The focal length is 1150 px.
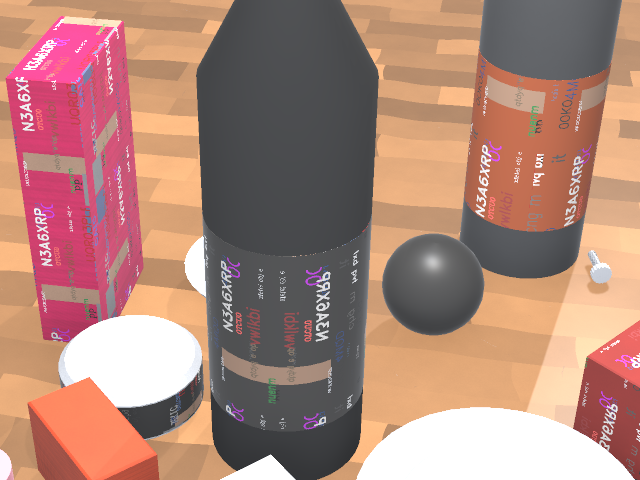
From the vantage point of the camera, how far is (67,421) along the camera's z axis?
608 mm

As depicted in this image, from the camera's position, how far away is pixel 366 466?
63.7 cm

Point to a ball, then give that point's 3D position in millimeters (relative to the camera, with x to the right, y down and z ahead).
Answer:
(433, 284), at (71, 28, 719)

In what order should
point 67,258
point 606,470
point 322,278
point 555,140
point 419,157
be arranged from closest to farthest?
1. point 322,278
2. point 606,470
3. point 67,258
4. point 555,140
5. point 419,157

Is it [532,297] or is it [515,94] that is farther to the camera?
[532,297]

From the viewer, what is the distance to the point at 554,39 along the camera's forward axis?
717mm

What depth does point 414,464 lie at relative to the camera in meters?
0.646

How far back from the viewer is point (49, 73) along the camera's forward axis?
650mm

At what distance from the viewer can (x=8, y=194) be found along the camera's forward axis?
901 mm

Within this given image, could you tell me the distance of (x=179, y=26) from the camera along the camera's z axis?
3.886 feet

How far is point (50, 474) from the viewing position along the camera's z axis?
2.067 feet

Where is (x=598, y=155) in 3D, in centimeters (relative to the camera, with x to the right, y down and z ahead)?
(23.6, -7.2, 97.1)

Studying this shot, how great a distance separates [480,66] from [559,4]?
0.261ft

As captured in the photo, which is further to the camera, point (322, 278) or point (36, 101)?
point (36, 101)

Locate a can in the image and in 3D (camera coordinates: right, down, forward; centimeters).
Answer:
(140, 370), at (-10.5, 7.6, 67.1)

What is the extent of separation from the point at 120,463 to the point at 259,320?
0.101 metres

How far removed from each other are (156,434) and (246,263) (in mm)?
154

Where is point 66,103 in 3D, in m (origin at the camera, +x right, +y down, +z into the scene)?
(-0.143, -0.077, 0.649)

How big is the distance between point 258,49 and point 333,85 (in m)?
0.038
